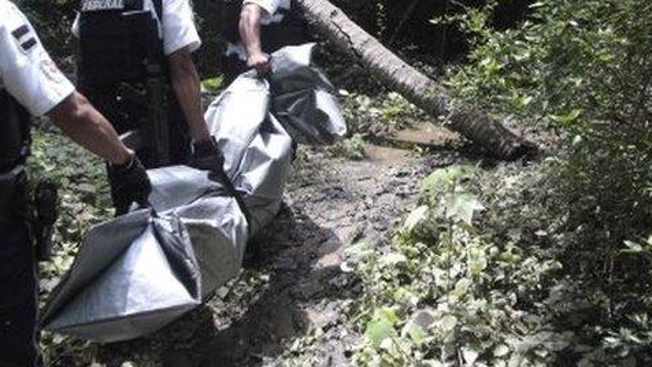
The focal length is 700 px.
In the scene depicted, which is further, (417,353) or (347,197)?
(347,197)

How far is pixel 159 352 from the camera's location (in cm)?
347

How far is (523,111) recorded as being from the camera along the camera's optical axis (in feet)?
12.8

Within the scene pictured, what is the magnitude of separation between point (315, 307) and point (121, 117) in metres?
1.53

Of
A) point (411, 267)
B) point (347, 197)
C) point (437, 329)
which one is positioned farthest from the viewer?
point (347, 197)

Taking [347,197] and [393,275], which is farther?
[347,197]

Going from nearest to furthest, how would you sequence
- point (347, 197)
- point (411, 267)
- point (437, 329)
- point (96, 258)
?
point (96, 258) < point (437, 329) < point (411, 267) < point (347, 197)

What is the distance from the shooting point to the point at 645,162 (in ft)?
10.3

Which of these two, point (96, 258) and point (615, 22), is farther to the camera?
point (615, 22)

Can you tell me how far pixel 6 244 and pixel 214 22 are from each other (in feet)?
18.6

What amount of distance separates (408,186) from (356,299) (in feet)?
5.03

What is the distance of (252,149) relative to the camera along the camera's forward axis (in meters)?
3.90

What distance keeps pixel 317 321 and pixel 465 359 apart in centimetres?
89

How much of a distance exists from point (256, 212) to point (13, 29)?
70.2 inches

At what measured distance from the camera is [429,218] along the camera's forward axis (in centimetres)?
405

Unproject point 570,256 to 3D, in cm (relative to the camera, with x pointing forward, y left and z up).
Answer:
(353, -124, -37)

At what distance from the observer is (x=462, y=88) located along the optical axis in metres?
5.53

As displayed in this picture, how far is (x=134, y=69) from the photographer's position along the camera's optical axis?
3763mm

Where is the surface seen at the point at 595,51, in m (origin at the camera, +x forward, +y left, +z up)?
(3.32, -1.28, 0.63)

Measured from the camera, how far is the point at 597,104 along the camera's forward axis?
11.1 feet

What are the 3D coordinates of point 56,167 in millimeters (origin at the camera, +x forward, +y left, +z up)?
(4837, 1878, 109)

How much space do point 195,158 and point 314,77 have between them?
1.40 metres

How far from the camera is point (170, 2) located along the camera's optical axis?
3.62m
